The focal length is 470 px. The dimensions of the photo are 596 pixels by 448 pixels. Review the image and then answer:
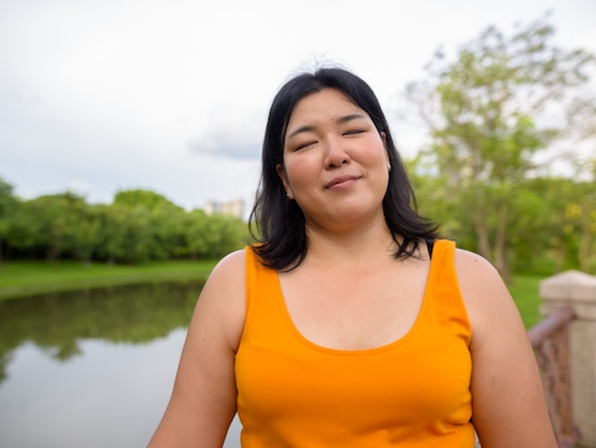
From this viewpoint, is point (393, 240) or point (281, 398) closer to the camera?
point (281, 398)

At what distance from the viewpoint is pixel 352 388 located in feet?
3.23

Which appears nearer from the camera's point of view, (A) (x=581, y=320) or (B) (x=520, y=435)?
(B) (x=520, y=435)

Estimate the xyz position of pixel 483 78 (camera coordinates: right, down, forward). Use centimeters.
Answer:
(517, -405, 1311)

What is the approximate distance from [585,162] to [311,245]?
14.8m

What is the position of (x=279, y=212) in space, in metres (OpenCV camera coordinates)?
(-0.05, -0.03, 1.37)

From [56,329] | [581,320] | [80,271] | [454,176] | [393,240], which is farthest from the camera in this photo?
[80,271]

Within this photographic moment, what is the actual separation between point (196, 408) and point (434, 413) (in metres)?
0.56

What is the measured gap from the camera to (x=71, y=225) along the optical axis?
1203 inches

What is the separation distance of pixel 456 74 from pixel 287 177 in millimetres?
13659

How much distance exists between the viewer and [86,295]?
795 inches

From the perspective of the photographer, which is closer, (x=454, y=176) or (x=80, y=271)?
(x=454, y=176)

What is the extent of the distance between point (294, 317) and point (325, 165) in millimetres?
368

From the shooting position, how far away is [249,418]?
42.1 inches

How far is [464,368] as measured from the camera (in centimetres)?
103

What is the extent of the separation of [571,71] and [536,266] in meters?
20.5

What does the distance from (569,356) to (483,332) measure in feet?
8.08

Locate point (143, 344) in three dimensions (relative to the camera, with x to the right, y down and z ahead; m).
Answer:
(-3.59, 2.80, 10.81)

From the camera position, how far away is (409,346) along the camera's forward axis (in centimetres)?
101

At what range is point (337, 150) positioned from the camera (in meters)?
1.11

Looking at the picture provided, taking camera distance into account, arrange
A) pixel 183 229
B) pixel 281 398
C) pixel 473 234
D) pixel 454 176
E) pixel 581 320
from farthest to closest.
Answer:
pixel 183 229, pixel 473 234, pixel 454 176, pixel 581 320, pixel 281 398

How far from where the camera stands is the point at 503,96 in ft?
44.2

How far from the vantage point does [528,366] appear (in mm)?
1086
